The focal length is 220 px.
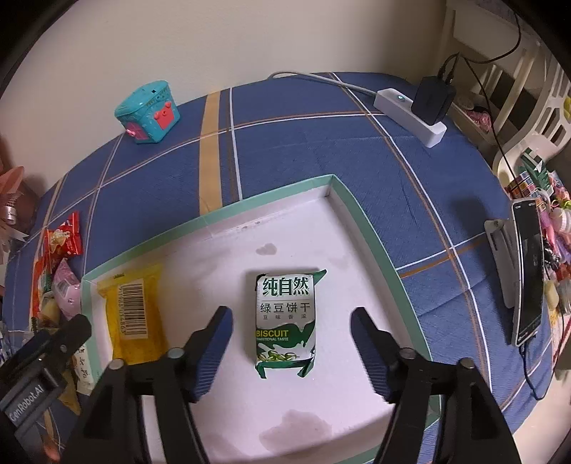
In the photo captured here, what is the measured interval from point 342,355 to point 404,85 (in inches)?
19.60

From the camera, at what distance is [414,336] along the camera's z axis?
0.449ft

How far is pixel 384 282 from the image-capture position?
0.162 metres

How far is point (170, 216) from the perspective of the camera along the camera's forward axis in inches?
8.31

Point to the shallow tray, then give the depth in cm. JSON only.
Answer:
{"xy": [371, 232], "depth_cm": 16.4}

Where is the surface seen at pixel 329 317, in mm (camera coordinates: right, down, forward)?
(32, 52, 167)

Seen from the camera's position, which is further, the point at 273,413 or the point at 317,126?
the point at 317,126

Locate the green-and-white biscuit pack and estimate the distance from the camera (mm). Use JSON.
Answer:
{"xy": [286, 323], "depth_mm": 141}

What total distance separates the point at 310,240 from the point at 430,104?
0.246m

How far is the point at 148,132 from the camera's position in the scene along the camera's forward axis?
0.803ft

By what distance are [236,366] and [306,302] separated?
79mm

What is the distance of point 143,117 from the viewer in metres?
0.219

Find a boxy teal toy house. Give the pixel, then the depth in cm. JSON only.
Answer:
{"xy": [148, 112], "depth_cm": 21.9}

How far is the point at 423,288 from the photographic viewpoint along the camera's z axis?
17.2 centimetres

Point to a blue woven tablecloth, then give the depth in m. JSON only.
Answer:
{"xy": [303, 150], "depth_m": 0.233}

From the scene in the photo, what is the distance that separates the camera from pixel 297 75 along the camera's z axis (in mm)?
317

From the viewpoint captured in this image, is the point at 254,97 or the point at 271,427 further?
the point at 254,97

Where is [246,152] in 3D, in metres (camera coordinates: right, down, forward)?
(-0.050, -0.116, 0.236)

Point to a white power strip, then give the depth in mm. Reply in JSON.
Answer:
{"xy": [410, 116], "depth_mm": 230}

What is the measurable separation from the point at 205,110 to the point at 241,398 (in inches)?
15.31

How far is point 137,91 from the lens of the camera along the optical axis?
0.682 ft

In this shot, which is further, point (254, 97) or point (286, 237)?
point (254, 97)
